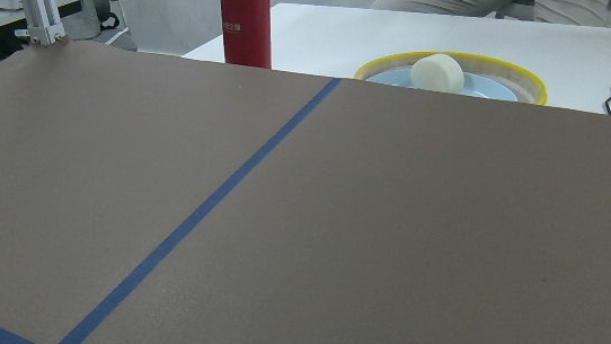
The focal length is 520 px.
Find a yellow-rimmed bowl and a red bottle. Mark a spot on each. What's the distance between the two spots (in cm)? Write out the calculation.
Yellow-rimmed bowl: at (514, 75), depth: about 64.8 cm
Red bottle: at (245, 5), depth: about 64.6 cm
Difference in the image plane: about 34.5 cm
Depth difference = 64.8 - 64.6 = 0.2 cm
Distance = sqrt(difference in the image plane^2 + depth difference^2) = sqrt(34.5^2 + 0.2^2) = 34.5 cm
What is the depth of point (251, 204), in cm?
36.0
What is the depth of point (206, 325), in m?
0.27
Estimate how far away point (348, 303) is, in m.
0.28
